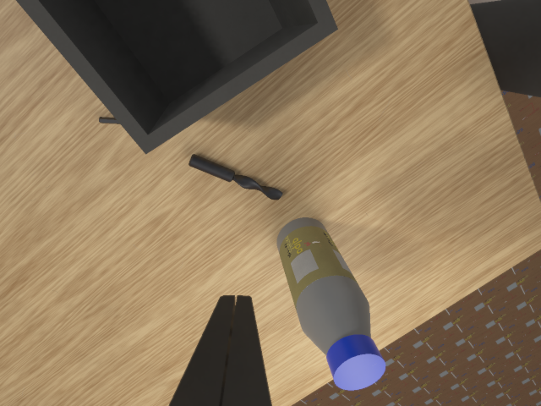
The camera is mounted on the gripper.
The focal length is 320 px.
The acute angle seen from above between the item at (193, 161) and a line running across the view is 28°.
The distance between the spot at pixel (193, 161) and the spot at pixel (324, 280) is 12.4 cm.
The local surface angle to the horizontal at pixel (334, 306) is 68°.
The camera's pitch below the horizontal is 62°.
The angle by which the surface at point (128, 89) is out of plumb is 0°.
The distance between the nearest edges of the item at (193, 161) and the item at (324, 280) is 2.7 cm.
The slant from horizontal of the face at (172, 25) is 0°.
